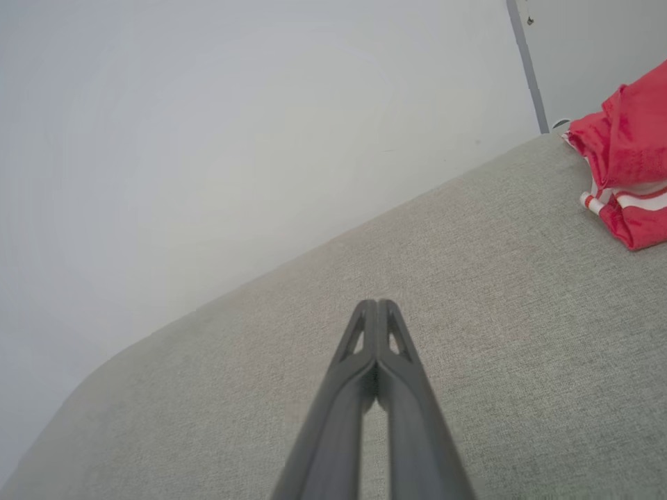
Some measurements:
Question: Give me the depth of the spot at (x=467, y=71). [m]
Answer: 0.51 meters

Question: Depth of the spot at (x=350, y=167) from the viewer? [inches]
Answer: 24 inches

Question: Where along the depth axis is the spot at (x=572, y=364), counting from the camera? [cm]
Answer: 16 centimeters

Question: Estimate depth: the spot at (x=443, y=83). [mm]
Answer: 529 millimeters

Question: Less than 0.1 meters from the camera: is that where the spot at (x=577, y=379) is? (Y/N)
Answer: N

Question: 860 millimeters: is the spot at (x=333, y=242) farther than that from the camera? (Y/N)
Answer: N

